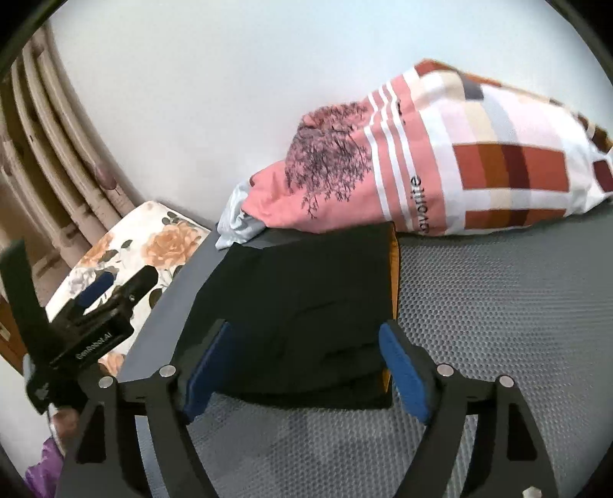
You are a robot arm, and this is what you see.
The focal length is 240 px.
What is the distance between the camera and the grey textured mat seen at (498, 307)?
170 mm.
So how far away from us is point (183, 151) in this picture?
534 mm.
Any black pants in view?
Yes.
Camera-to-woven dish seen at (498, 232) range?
Not in view.
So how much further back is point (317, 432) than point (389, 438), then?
29 mm.
